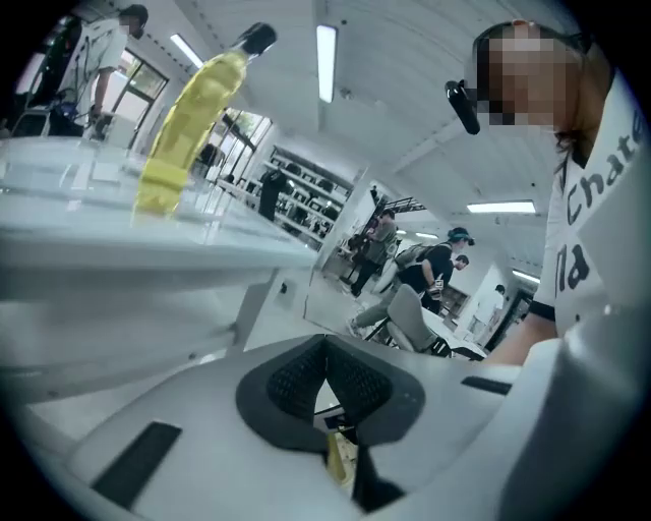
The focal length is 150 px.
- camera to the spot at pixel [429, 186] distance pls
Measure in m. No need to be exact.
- 3.0 meters.
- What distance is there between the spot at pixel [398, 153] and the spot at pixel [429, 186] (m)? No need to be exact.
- 1.1 meters.
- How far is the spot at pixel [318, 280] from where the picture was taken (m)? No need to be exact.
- 2.7 meters.
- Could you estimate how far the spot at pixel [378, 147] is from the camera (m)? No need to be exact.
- 2.8 meters.
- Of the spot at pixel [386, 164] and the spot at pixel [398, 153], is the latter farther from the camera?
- No.
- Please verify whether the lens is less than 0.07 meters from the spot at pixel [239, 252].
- No.
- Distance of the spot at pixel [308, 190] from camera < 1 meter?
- No.
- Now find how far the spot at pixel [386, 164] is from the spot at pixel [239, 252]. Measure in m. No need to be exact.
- 4.1 meters.
